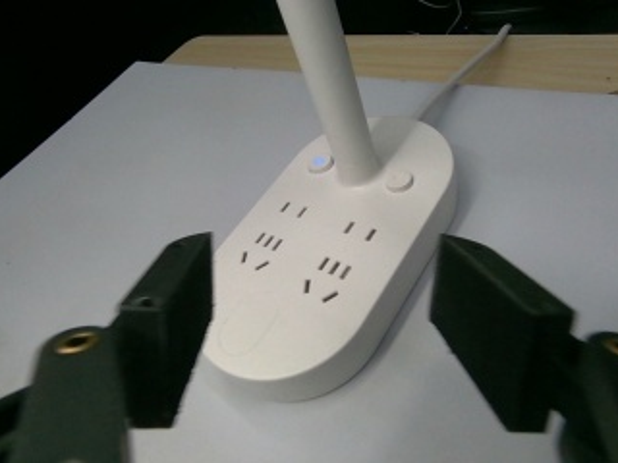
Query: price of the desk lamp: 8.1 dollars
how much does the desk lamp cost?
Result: the desk lamp costs 8.1 dollars.
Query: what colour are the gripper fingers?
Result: the gripper fingers are black.
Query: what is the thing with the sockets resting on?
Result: a plain pale tabletop
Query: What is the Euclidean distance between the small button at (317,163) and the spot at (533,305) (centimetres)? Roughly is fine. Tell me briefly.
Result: Around 19cm, point to point.
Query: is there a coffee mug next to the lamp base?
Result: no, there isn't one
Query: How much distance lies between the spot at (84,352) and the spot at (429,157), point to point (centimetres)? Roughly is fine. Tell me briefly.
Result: My estimate is 20cm.
